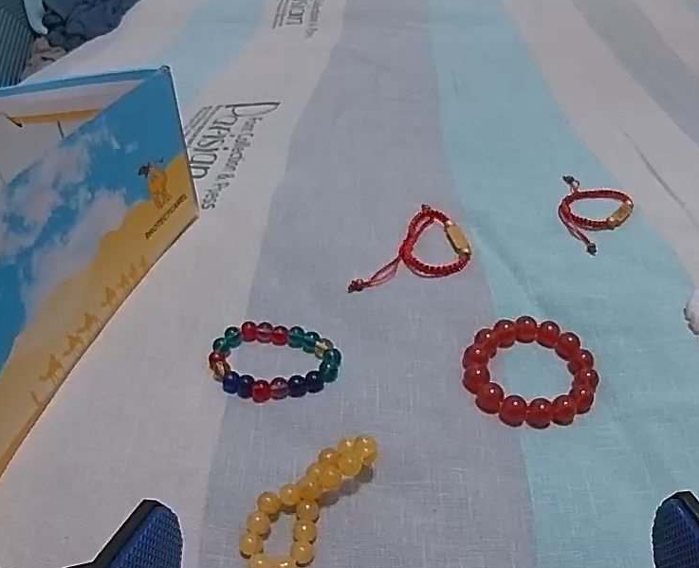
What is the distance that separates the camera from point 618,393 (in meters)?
0.285

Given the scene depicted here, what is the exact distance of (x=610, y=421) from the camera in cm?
27.1

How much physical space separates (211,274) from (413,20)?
0.735 metres

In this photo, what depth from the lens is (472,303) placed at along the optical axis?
341mm

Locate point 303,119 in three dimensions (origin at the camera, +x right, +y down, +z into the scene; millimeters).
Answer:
(-52, -176, 607)

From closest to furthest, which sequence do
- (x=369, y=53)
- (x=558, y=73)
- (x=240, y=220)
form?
(x=240, y=220) → (x=558, y=73) → (x=369, y=53)

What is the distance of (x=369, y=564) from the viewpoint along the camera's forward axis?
0.221 meters

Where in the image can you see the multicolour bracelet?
(275, 362)

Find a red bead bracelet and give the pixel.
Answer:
[528, 372]

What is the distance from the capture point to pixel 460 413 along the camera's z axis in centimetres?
28.1

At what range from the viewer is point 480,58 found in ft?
2.530

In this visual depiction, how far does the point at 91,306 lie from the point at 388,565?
0.746 ft

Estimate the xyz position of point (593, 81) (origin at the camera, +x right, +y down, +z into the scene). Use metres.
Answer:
(0.320, -0.283, 0.708)

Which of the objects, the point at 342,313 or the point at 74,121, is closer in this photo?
the point at 342,313

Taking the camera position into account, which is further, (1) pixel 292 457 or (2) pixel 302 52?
(2) pixel 302 52

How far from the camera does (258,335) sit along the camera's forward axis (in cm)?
32.6

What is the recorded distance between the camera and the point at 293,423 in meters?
0.279

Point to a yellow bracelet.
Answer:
(305, 522)

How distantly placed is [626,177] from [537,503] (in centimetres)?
35.0

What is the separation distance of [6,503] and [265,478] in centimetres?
13.9

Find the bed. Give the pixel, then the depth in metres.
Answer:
[612,104], 0.643 metres
